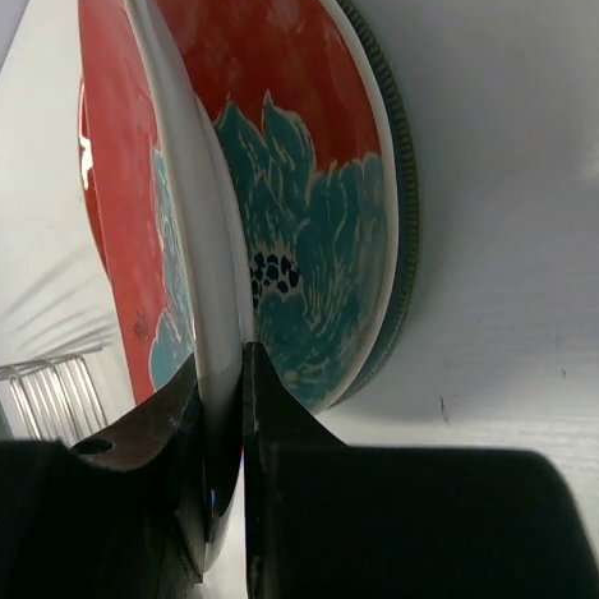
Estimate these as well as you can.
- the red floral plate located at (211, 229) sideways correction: 0.4 centimeters left.
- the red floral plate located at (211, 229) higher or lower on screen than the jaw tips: Higher.
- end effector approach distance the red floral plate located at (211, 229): 1.1 centimeters.
